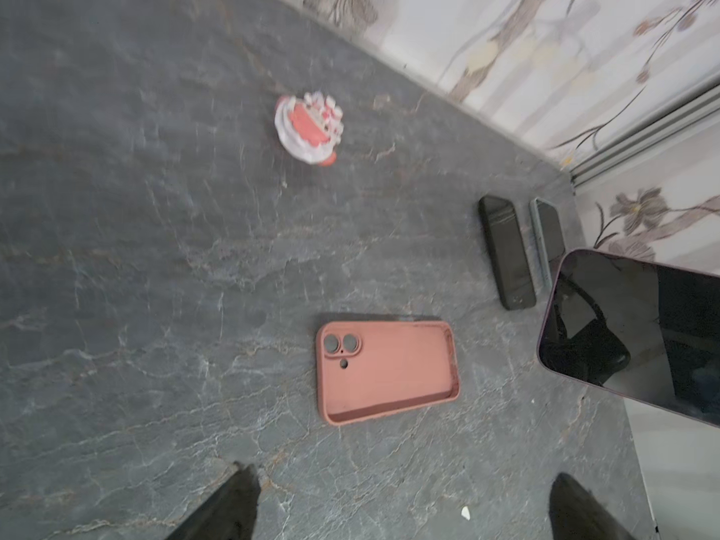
<question>If the black phone case at (508, 252) were knocked straight sideways toward the farther of the photo's left and right edges, which edge would it head for, right or left?</question>
<answer>Left.</answer>
<question>If the camera had to face the black phone case at (508, 252) squarely, which way would it rotate, right or left?</question>
<answer>Right.</answer>
